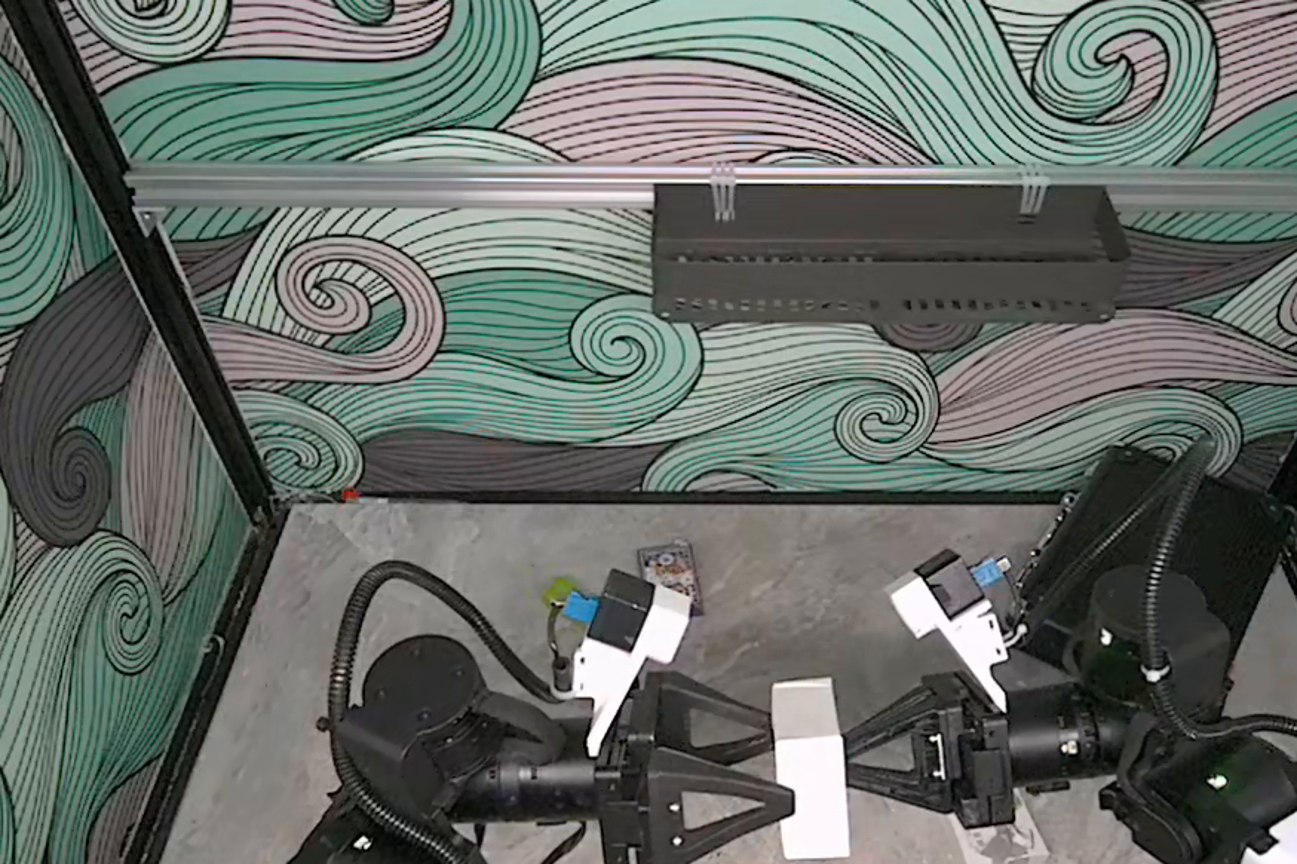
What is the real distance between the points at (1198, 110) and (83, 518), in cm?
104.0
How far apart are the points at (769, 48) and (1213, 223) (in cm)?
45.7
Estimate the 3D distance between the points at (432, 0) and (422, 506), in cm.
53.8
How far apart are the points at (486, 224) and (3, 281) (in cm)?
40.2
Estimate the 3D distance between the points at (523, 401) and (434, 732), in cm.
74.4
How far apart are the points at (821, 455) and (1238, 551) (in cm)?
49.1
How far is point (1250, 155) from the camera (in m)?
0.97
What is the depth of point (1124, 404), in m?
1.18
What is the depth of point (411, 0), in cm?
87.3
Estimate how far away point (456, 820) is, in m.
0.55
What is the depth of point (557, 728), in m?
0.59
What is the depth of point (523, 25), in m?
0.89
